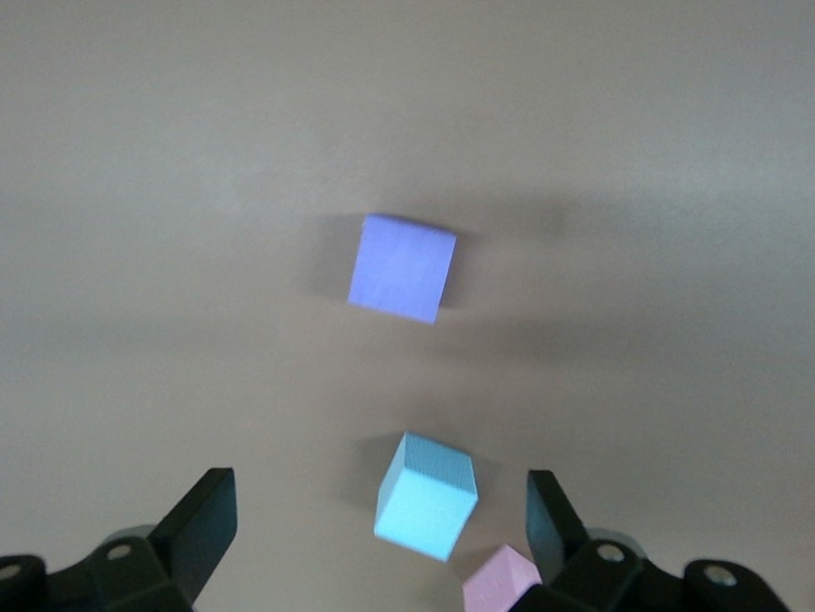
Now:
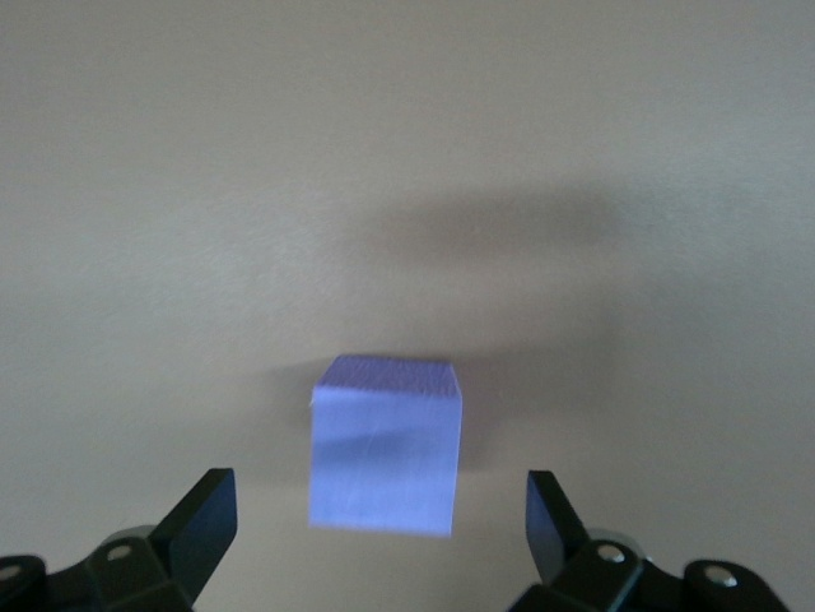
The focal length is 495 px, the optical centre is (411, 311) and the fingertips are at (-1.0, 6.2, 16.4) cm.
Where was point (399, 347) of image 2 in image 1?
[418, 213]
